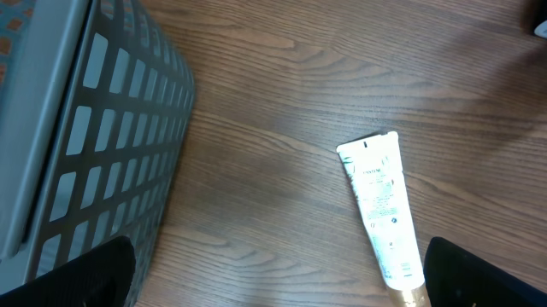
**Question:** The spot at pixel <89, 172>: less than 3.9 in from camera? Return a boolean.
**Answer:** False

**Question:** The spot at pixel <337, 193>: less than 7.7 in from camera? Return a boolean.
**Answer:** False

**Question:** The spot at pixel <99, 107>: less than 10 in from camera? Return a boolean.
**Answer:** True

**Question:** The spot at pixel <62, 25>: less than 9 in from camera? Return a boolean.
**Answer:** True

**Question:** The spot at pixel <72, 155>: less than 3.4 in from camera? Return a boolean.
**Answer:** False

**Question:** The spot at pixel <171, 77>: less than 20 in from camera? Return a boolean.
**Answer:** True

